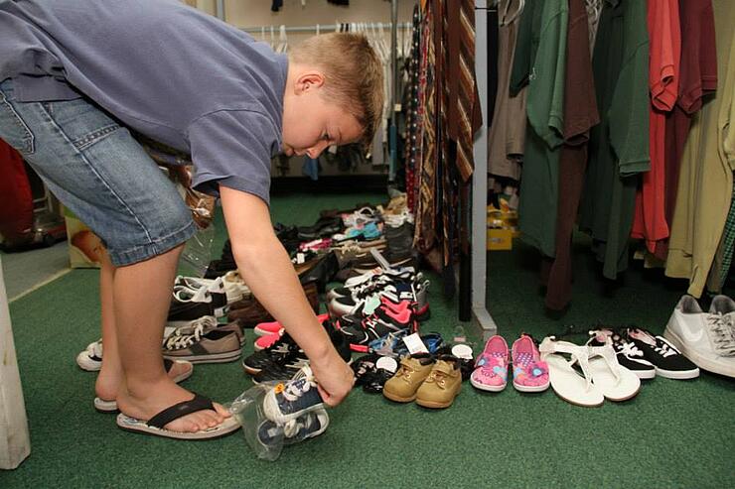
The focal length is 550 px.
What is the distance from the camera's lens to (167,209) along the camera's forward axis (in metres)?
1.04

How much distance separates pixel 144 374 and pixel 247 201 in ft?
1.80

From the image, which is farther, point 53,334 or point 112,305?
point 53,334

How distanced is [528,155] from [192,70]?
1035 millimetres

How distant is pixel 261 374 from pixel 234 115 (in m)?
0.78

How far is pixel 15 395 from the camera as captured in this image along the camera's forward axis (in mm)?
1082

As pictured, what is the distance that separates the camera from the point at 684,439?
115cm

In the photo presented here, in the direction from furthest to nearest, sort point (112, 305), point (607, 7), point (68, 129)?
point (607, 7) > point (112, 305) > point (68, 129)

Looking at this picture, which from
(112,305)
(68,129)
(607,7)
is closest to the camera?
(68,129)

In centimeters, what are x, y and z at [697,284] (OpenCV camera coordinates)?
(92, 11, 154)

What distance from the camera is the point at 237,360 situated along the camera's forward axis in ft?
5.23

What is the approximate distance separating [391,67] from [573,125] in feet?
9.74

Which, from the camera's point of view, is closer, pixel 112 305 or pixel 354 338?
pixel 112 305

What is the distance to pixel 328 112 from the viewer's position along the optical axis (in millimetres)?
988

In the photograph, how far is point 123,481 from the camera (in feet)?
3.46

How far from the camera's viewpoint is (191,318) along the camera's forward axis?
5.96ft

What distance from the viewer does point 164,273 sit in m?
1.09

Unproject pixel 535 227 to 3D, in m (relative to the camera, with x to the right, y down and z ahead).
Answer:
(0.49, -0.05, 1.60)

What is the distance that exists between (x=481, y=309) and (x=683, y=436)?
674 mm

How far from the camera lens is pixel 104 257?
1.26 metres

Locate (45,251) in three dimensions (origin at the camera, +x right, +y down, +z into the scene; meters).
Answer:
(-1.70, 0.04, 2.89)

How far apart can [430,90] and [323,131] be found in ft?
3.55

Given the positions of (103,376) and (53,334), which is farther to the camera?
(53,334)
